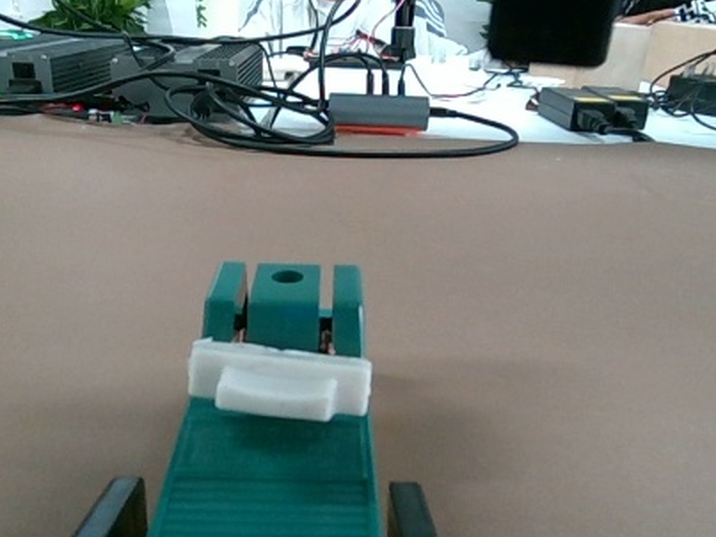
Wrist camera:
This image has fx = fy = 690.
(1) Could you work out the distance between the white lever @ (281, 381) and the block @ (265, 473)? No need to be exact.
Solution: ~19 mm
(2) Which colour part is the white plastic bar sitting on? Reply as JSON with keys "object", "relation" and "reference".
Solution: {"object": "white plastic bar", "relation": "on", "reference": "green part"}
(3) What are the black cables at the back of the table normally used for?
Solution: Carrying power or data between devices.
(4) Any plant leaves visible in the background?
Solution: Yes, there are green leaves at the top left.
